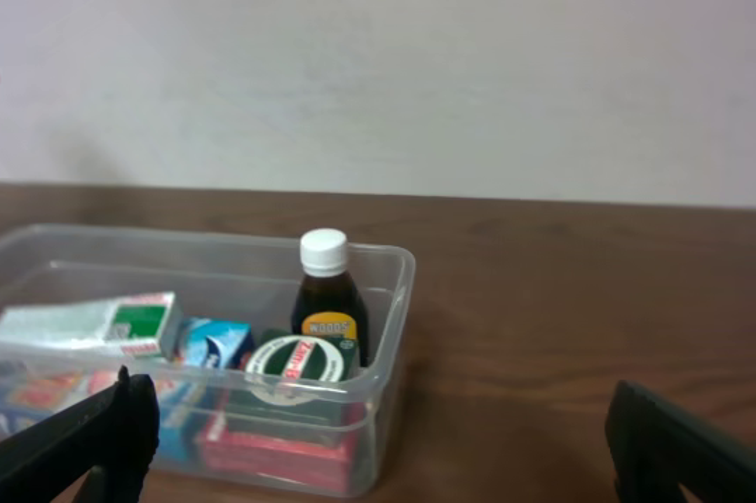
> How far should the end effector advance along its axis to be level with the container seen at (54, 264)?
Approximately 0.254 meters
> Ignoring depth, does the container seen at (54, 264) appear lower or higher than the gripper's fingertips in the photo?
Higher
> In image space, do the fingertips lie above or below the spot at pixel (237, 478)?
Above
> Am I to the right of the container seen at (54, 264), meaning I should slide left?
Yep
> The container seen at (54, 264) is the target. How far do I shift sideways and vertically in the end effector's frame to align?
Left by 0.268 meters; down by 0.092 meters
